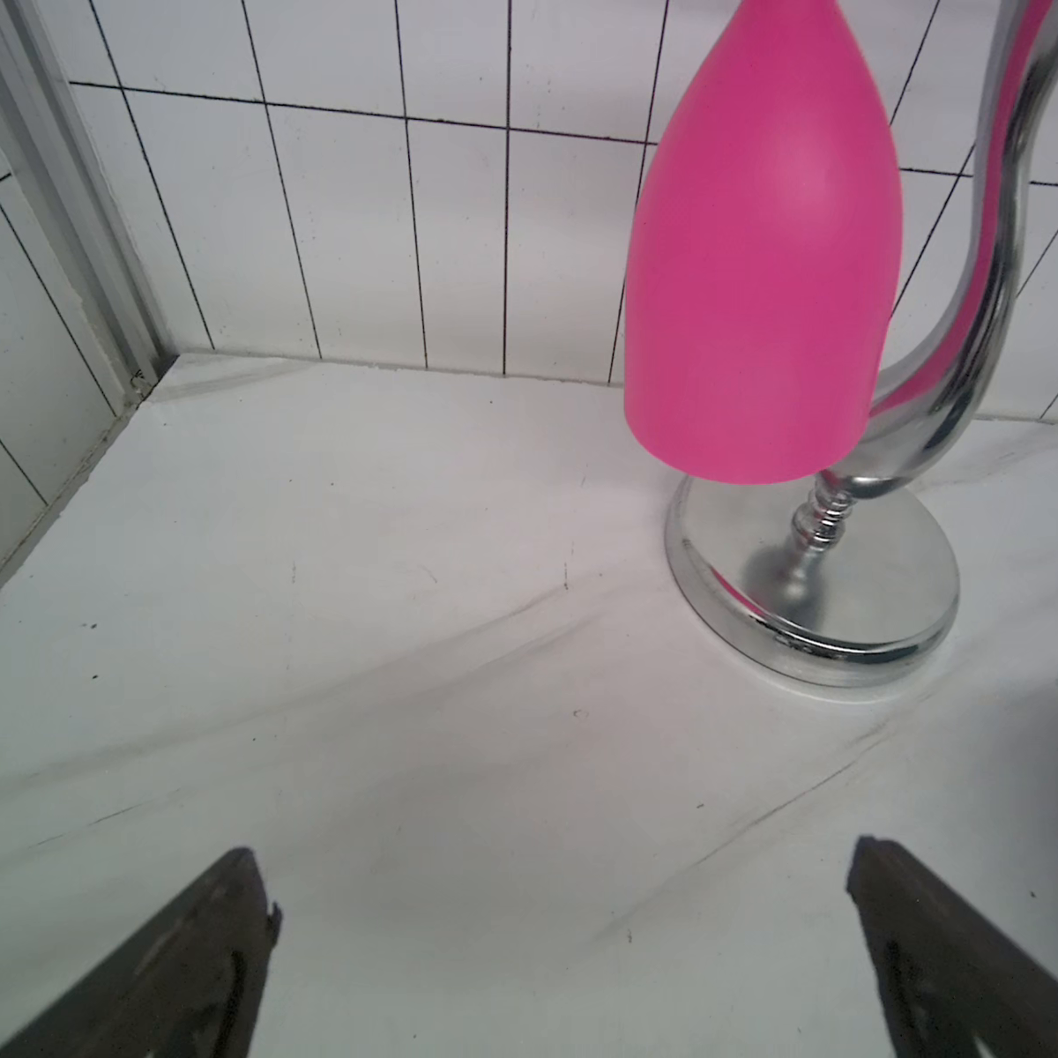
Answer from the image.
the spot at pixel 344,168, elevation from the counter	10.7 centimetres
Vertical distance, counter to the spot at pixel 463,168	11.3 centimetres
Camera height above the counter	23.1 centimetres
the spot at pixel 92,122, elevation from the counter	11.6 centimetres
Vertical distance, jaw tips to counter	12.7 centimetres
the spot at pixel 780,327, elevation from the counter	15.5 centimetres
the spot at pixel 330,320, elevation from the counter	2.2 centimetres
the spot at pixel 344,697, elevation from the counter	0.0 centimetres
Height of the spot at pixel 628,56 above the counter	16.8 centimetres
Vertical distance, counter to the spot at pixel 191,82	13.8 centimetres
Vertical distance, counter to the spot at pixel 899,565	2.2 centimetres
